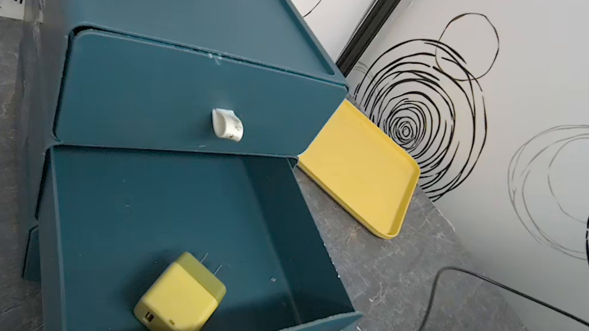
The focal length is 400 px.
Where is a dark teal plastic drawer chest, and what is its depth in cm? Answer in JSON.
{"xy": [165, 33], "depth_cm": 21.3}
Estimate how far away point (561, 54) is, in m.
0.635
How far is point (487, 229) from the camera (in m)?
0.724
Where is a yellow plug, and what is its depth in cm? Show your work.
Pixel: (177, 305)
Endpoints: (156, 281), (204, 322)
Size in the image = sqrt((204 - 156)^2 + (322 - 281)^2) = 63 px
Actual size ≈ 4.0 cm
Distance from the camera = focal length * actual size / size in the image = 400 * 4.0 / 63 = 25.4 cm
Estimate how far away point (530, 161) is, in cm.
67.0
